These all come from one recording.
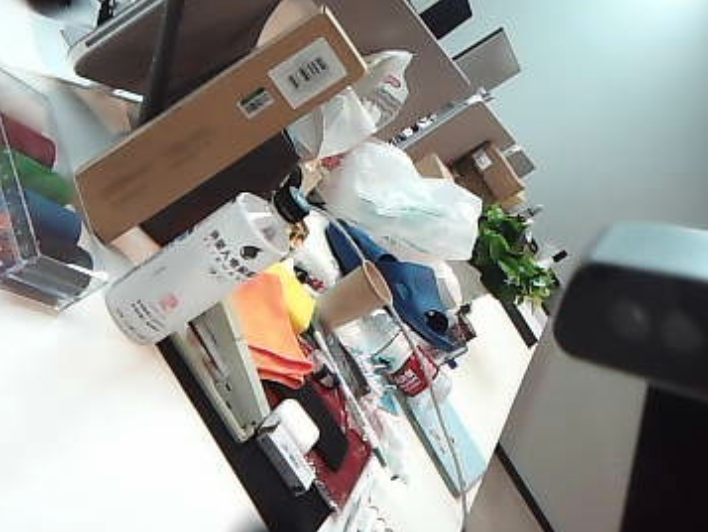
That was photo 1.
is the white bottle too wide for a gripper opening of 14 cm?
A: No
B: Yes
A
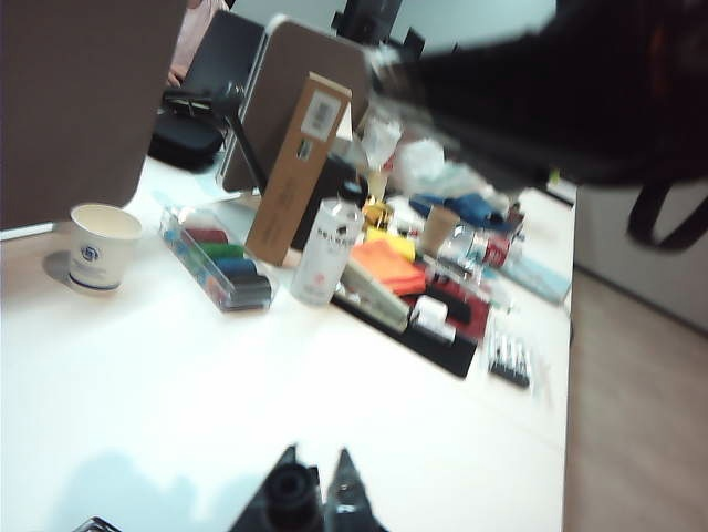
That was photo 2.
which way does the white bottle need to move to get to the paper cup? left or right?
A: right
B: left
B
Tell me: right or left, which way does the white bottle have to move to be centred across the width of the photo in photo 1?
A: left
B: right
B
